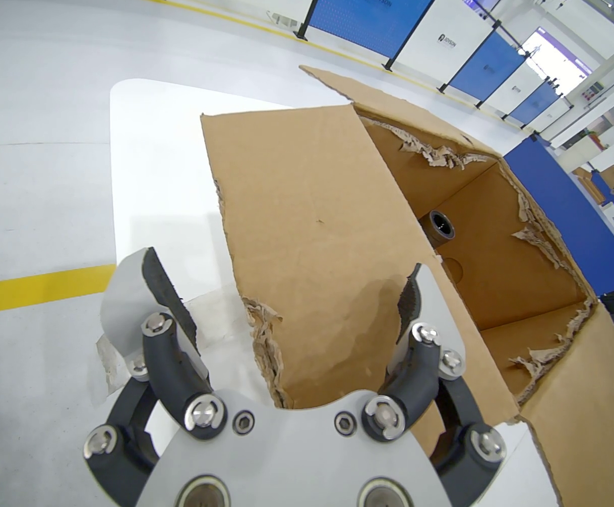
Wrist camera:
### What's the distance from my viewpoint to the surface at (484, 115)?
a. 8.9 feet
b. 24.4 feet
c. 14.7 feet
c

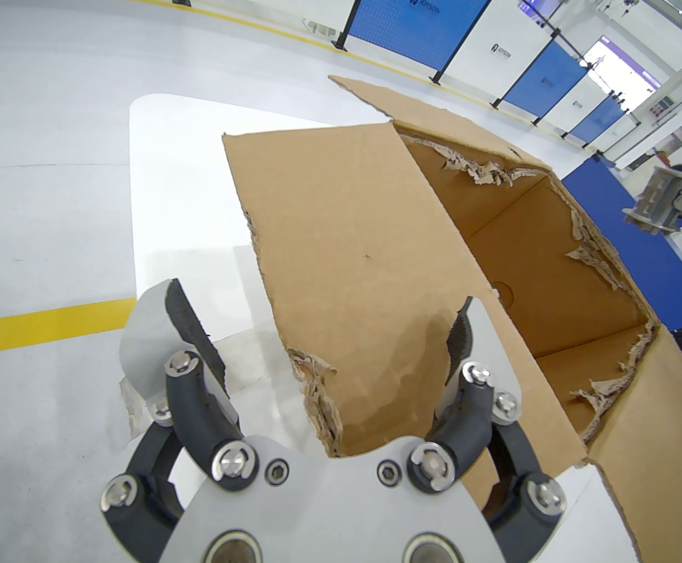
### What's the distance from my viewpoint to the surface at (478, 347)?
a. 0.3 feet
b. 0.5 feet
a

